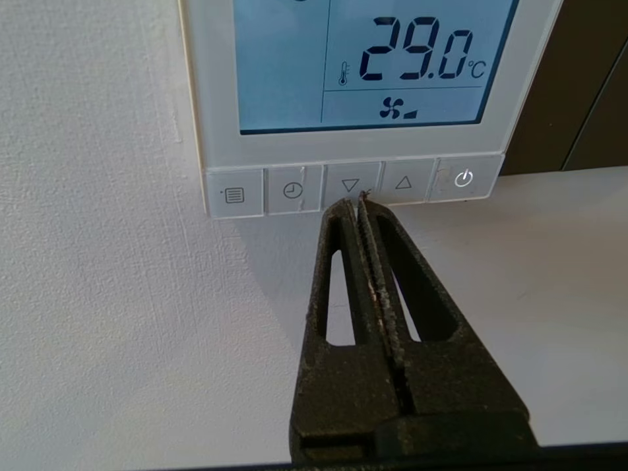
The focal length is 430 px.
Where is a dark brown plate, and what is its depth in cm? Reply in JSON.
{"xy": [611, 82], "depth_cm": 12.2}
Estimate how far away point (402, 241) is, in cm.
10.9
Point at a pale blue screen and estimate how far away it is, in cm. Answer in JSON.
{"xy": [281, 62], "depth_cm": 9.6}
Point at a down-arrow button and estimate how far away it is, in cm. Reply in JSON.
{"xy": [350, 185], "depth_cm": 11.8}
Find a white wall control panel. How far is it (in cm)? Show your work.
Location: (360, 144)
Edges: (192, 107), (522, 107)
Apparent size = 522 − 192 = 330 px
True size ≈ 8.6 cm
Depth = focal length × true size ÷ apparent size = 430 × 8.6 ÷ 330 = 11.2 cm
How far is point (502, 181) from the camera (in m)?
0.150
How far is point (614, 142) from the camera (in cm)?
13.7
